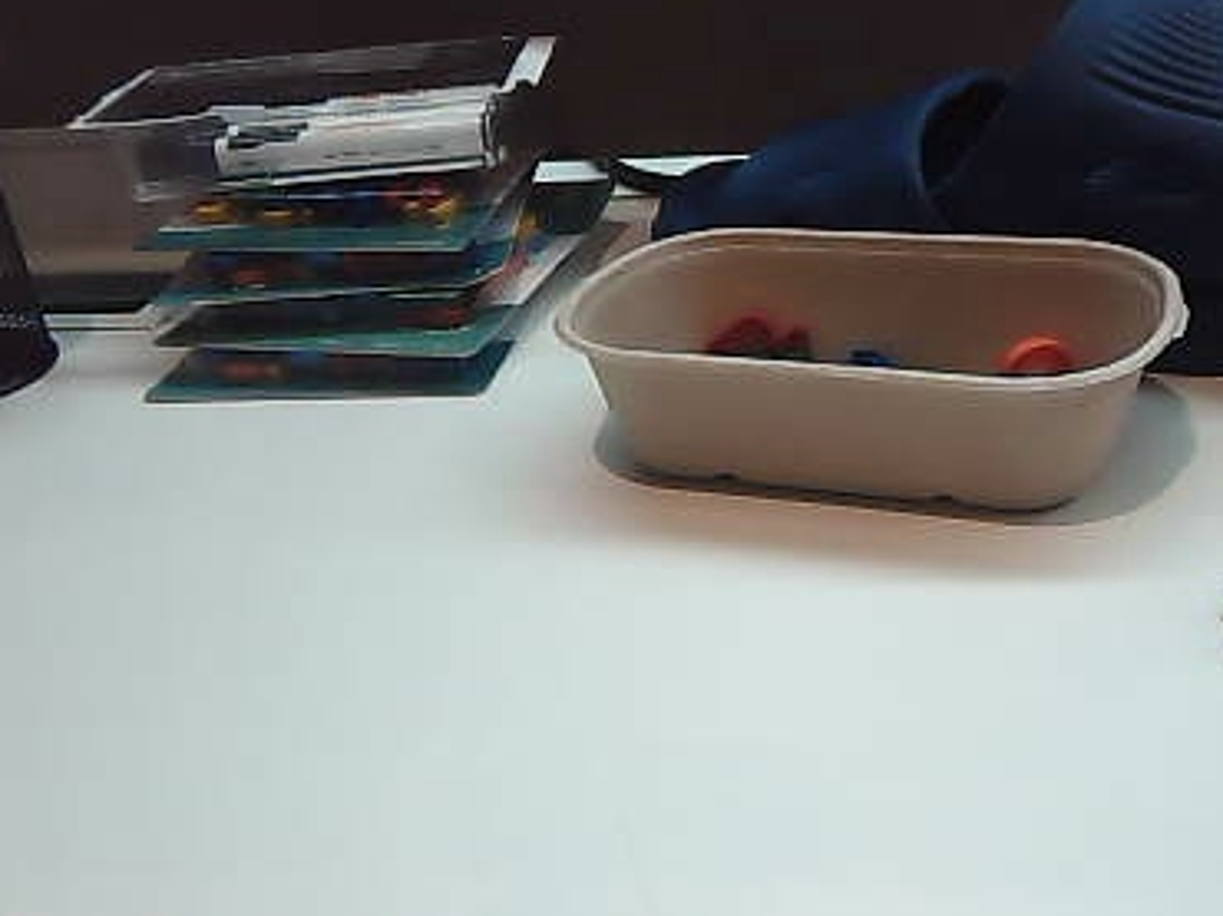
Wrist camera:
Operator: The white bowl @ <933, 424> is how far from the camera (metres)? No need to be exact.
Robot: Approximately 0.42 metres.
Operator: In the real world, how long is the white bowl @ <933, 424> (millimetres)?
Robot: Approximately 158 millimetres.
